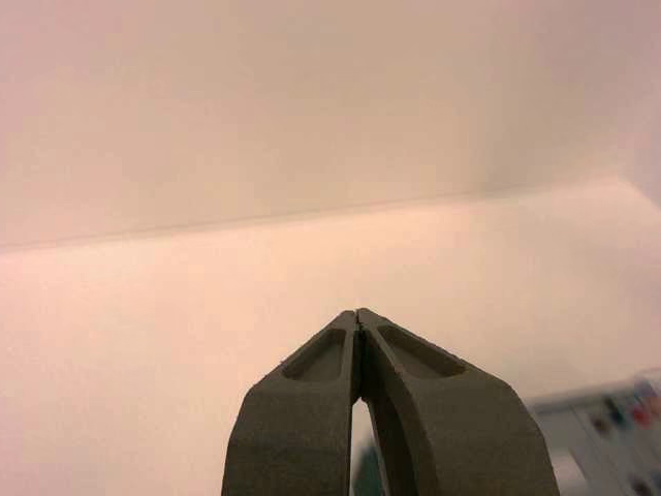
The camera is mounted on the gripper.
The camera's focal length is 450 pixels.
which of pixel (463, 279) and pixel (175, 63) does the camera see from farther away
Pixel (463, 279)

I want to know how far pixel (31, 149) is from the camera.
21 inches

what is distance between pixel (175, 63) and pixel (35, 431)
16 inches

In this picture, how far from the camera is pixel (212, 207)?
26 inches

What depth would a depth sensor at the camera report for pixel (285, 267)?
25 inches

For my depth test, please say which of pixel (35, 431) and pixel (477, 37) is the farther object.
Pixel (477, 37)

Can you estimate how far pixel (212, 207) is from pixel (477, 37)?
17 inches

